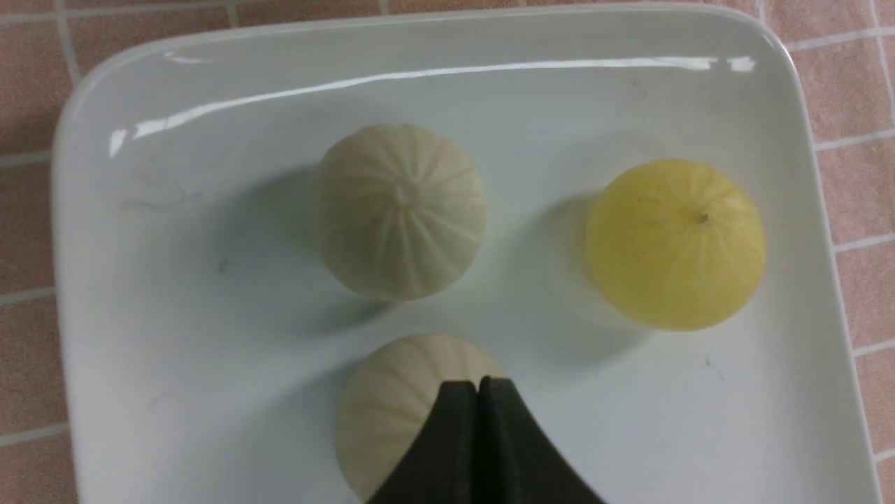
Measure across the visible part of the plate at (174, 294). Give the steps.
True size ≈ 26.7 cm
Edge pixels: (55, 254), (831, 254)
Size in the image = 831 − 55 = 776 px
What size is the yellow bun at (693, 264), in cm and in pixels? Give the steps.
True size ≈ 5.5 cm
Edge pixels: (613, 181), (738, 311)
Size in the image = √((738 − 613)² + (311 − 181)²) = 180 px
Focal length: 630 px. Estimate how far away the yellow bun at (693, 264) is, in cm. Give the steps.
Depth = focal length × true size ÷ size in the image = 630 × 5.5 ÷ 180 = 19.2 cm
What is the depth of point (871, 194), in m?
0.257
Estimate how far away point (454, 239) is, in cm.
17.3
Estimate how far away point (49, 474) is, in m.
0.184
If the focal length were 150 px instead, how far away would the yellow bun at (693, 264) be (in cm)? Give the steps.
Depth = focal length × true size ÷ size in the image = 150 × 5.5 ÷ 180 = 4.6 cm
